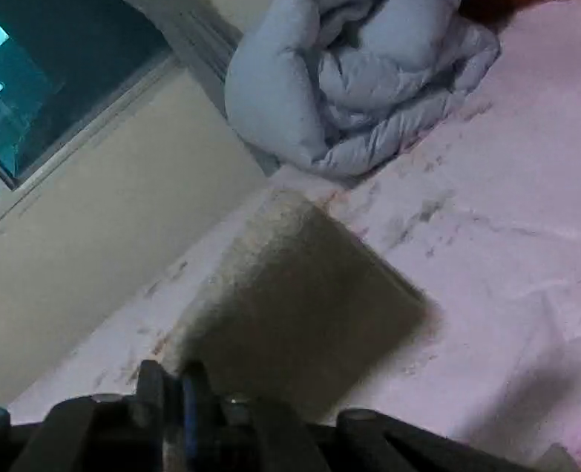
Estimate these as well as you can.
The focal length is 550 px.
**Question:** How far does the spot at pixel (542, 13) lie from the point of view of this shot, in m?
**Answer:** 0.849

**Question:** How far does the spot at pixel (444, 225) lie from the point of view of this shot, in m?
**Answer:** 0.618

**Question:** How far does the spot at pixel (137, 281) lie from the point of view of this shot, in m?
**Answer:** 1.798

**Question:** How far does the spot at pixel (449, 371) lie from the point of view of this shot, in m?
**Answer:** 0.424

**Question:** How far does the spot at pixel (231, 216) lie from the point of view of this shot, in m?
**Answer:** 1.350

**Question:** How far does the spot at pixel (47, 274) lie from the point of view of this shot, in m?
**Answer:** 1.725

